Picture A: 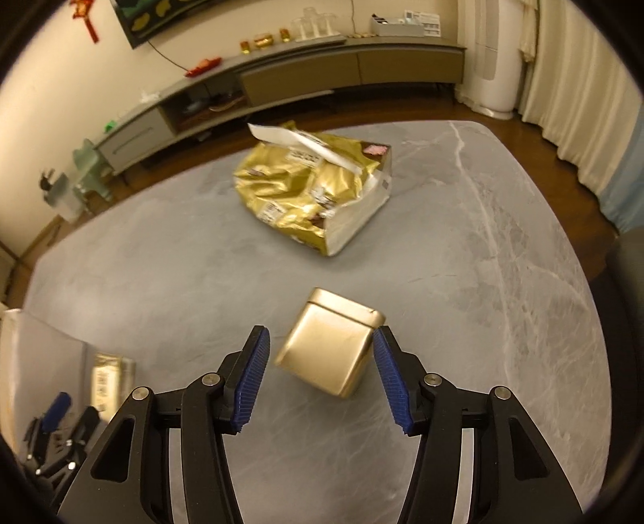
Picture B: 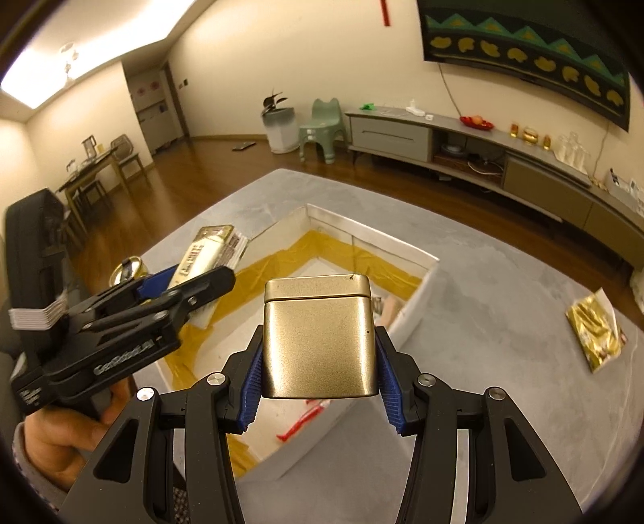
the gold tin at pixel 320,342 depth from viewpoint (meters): 0.10
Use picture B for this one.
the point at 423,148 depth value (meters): 1.31
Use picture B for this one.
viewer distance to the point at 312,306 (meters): 0.10
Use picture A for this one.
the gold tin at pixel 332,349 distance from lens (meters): 0.13
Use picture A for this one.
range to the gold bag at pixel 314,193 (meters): 0.20
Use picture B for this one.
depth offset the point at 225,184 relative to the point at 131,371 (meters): 1.93
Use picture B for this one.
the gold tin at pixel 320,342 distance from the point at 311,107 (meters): 2.49
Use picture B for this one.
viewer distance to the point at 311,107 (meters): 2.04
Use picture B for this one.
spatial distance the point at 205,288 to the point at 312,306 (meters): 0.08
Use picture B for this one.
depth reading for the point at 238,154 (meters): 2.63
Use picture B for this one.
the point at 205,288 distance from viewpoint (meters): 0.14
